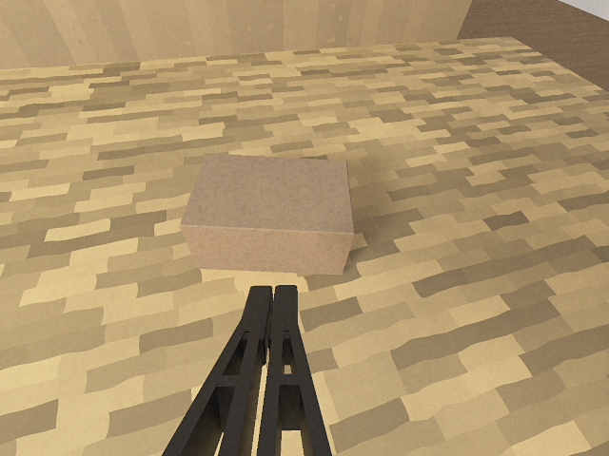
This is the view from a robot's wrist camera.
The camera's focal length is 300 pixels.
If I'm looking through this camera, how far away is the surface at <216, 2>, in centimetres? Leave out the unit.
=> 52.8
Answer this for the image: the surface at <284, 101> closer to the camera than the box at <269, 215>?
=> No.
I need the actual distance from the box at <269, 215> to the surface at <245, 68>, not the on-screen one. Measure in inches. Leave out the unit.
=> 13.2
